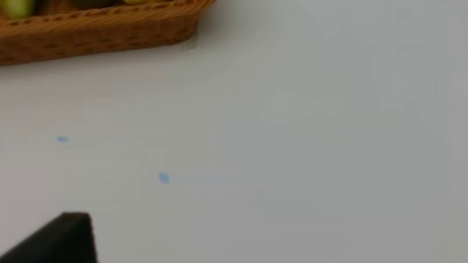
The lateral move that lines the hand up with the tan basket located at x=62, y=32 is 20 centimetres to the left.
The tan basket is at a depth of 47 centimetres.
